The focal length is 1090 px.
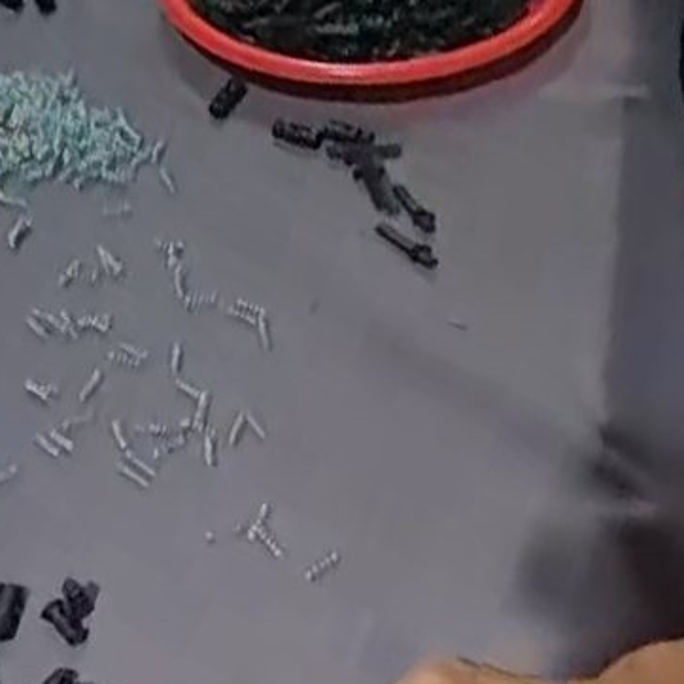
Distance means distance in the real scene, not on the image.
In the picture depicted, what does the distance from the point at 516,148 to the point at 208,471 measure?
23.0 centimetres

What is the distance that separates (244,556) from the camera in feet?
1.264

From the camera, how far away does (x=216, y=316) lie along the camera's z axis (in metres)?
0.456

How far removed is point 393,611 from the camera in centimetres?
36.7

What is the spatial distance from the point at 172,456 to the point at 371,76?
213 millimetres

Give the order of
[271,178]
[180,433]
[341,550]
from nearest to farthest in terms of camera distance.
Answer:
1. [341,550]
2. [180,433]
3. [271,178]

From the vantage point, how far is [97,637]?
36.9cm

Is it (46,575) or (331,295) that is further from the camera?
(331,295)

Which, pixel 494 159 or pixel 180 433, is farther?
pixel 494 159

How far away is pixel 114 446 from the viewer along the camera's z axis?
416 millimetres

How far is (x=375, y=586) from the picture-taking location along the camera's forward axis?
371 mm

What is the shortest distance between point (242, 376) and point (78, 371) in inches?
2.66

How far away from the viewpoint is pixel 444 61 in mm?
513

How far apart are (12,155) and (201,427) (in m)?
0.188

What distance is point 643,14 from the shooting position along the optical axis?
696mm

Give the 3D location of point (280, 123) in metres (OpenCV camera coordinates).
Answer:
(-0.029, -0.105, 0.524)

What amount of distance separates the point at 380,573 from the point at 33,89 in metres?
0.316

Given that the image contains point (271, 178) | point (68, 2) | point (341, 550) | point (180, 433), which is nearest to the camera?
point (341, 550)

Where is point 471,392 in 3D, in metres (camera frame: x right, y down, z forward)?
(0.049, 0.019, 0.414)

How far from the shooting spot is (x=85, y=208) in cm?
49.7

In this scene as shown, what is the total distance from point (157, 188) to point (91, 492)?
0.164 m

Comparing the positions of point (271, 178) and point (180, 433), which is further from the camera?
point (271, 178)

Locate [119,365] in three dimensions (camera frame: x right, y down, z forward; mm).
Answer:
(-90, 10, 441)
